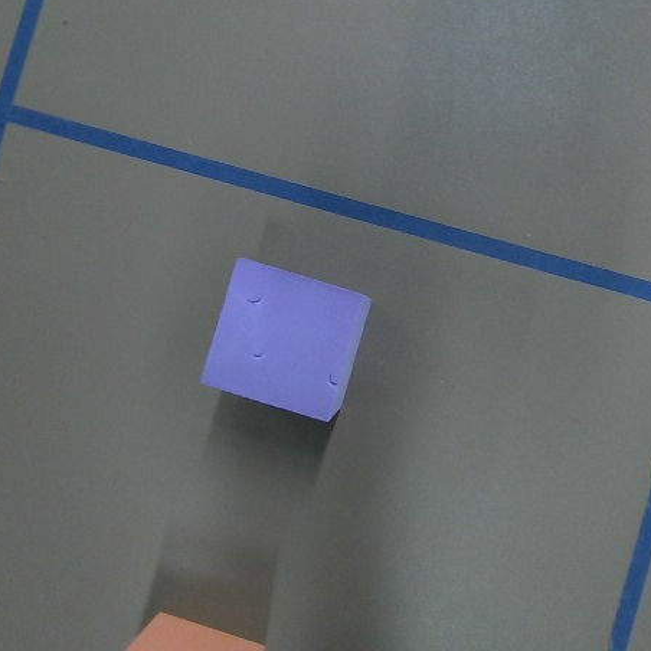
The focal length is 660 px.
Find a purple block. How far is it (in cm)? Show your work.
Pixel: (288, 327)
Edges: (220, 320), (353, 360)
Apparent size = sqrt((353 - 220)**2 + (360 - 320)**2) = 139 px
True size ~ 6.4 cm
Depth = focal length * true size / apparent size = 660 * 6.4 / 139 = 30.4 cm
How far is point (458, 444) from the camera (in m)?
0.358
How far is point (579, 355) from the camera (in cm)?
35.7
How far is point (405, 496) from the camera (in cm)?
35.8
